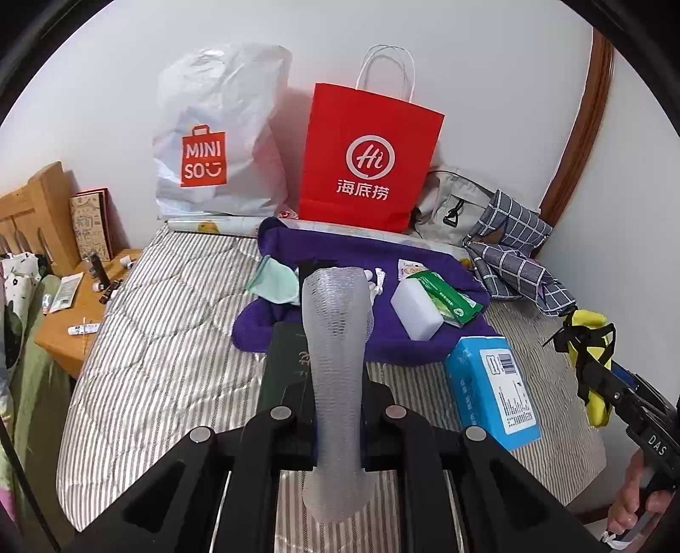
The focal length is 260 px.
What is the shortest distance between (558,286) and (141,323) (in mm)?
804

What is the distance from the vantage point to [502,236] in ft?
1.595

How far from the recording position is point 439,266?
456 millimetres

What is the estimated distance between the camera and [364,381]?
9.7cm

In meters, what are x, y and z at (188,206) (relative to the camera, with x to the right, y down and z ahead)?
(-0.263, -0.159, 0.394)

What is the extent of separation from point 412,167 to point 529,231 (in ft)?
1.093

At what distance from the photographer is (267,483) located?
0.049 meters

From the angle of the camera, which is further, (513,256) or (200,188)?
(513,256)

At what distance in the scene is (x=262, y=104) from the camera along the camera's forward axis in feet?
1.010

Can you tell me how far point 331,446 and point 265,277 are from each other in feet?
0.886

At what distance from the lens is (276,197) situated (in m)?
0.454

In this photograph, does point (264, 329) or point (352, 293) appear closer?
point (352, 293)

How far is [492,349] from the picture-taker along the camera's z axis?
0.965ft

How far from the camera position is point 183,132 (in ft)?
1.011

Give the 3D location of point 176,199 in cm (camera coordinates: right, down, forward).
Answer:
(-28.7, -17.3, 38.4)

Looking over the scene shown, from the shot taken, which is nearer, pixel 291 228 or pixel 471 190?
pixel 291 228

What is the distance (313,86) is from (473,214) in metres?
0.421

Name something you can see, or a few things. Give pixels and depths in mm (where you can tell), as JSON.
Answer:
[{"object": "white plastic bag", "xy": [217, 141], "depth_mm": 319}, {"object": "translucent white mesh sleeve", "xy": [336, 340]}, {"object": "blue box", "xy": [493, 387], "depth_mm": 253}, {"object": "red paper bag", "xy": [366, 158], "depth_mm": 408}, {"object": "striped bed", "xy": [162, 362], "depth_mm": 259}]
